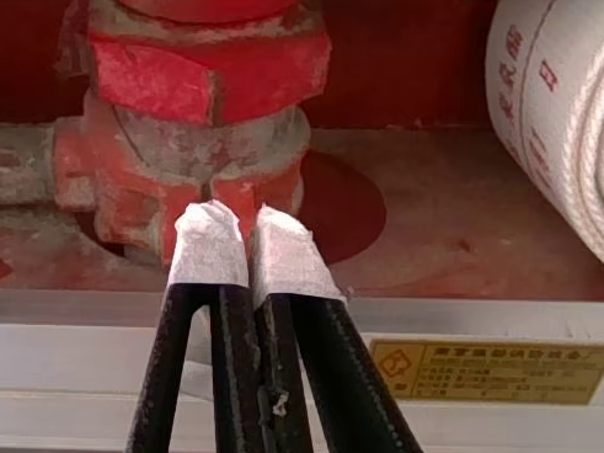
> Distance from the spot at pixel (x=92, y=344) to the spot at pixel (x=103, y=312) (centimetres)?
1.3
> Report the depth value at the spot at pixel (x=202, y=111). (Unit: centimetres)
29.1
> Compared with the spot at pixel (x=103, y=312), is the spot at pixel (x=497, y=219) closer to the camera?
nope
> What distance is there between the spot at pixel (x=497, y=219) and the spot at pixel (x=202, y=111) (centimetres)?
15.7
> the camera and the spot at pixel (x=92, y=344) more than 40 cm apart?
nope
